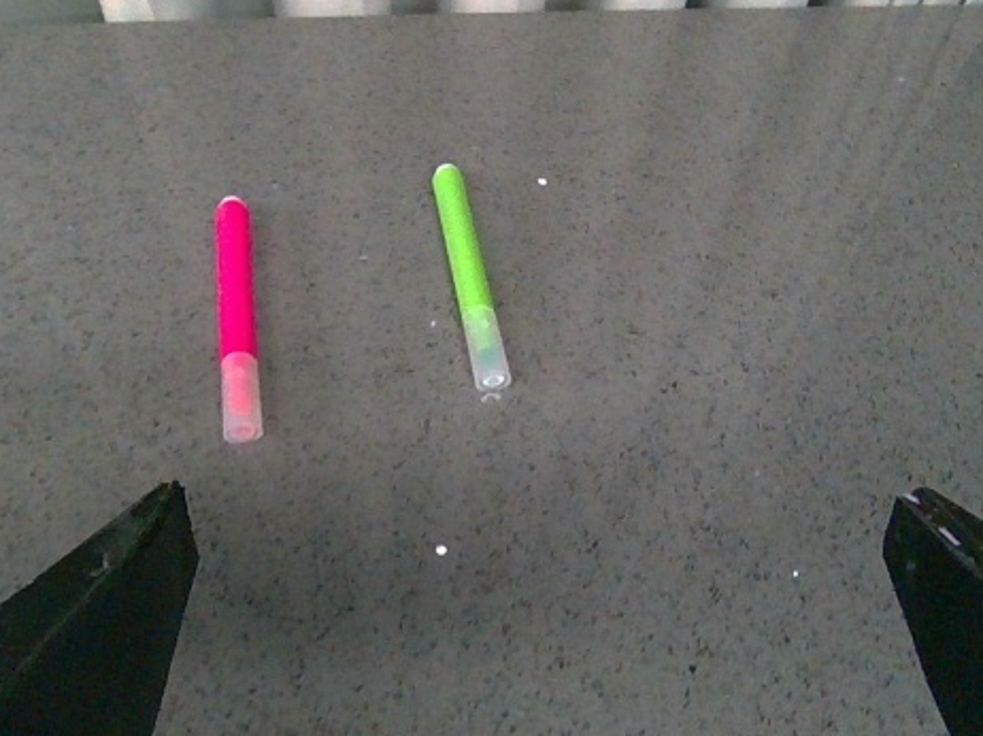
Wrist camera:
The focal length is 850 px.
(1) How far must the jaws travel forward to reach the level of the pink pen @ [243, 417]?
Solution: Something like 19.6cm.
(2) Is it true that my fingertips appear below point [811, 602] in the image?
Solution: No.
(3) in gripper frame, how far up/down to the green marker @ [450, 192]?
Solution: The gripper should go 8.7cm down.
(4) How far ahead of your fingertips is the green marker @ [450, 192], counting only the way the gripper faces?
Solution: Around 32.4cm to go.
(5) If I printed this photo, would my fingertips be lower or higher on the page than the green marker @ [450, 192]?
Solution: The fingertips are lower in the photo.
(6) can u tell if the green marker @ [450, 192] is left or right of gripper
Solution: It's left for the green marker @ [450, 192].
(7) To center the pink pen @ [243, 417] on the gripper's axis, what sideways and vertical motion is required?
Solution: You'd move 9.2cm left and 13.2cm down.
